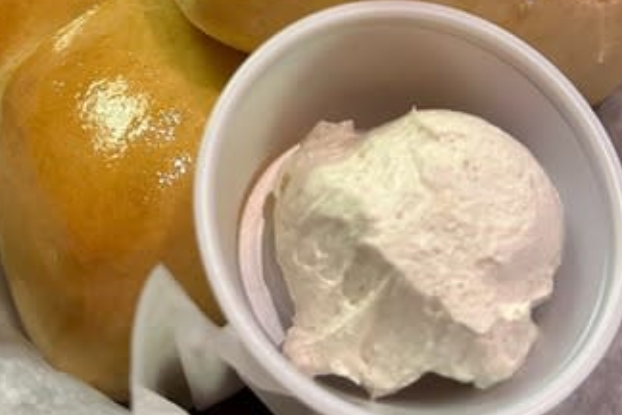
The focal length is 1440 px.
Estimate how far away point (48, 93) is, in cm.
24.2
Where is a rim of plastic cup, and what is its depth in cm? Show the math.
Location: (574, 122)
Endpoints: (279, 33), (551, 406)
Apparent size = √((551 − 279)² + (406 − 33)²) = 462 px
Physical size ≈ 6.5 cm
Depth = focal length × physical size ÷ apparent size = 1440 × 6.5 ÷ 462 = 20.3 cm
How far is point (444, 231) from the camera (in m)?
0.198
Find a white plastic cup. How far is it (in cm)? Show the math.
Location: (379, 93)
Endpoints: (279, 35), (586, 373)
Apparent size = √((586 − 279)² + (373 − 35)²) = 457 px
Physical size ≈ 6.8 cm
Depth = focal length × physical size ÷ apparent size = 1440 × 6.8 ÷ 457 = 21.4 cm
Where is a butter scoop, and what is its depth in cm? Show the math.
Location: (415, 248)
Endpoints: (285, 283), (561, 214)
Apparent size = √((561 − 285)² + (283 − 214)²) = 284 px
Physical size ≈ 4.0 cm
Depth = focal length × physical size ÷ apparent size = 1440 × 4.0 ÷ 284 = 20.3 cm
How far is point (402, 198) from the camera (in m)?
0.199
